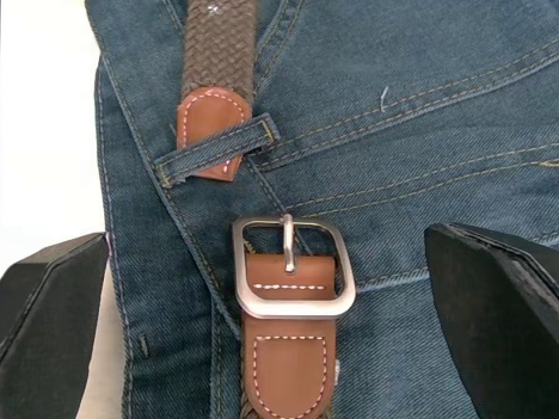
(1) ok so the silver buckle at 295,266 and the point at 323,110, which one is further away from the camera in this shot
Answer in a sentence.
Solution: The point at 323,110 is the farther one.
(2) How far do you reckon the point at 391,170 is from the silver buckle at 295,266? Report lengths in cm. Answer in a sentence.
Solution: The distance is about 5.9 cm.
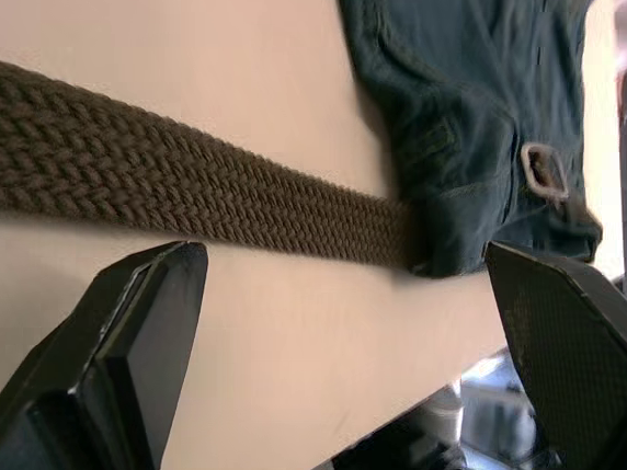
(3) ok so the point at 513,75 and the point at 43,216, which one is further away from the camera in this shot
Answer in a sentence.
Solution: The point at 513,75 is the farther one.
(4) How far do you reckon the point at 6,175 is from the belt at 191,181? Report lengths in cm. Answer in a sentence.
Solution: The distance is about 4.4 cm.
